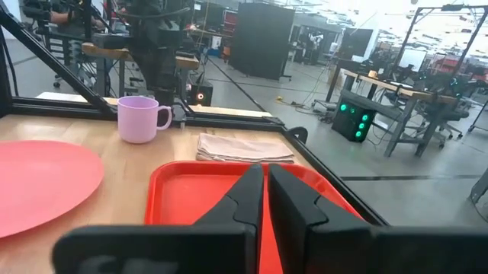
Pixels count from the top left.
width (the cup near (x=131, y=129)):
12.6 cm.
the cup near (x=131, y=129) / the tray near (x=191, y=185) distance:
20.0 cm.
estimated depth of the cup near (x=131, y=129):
53.5 cm.
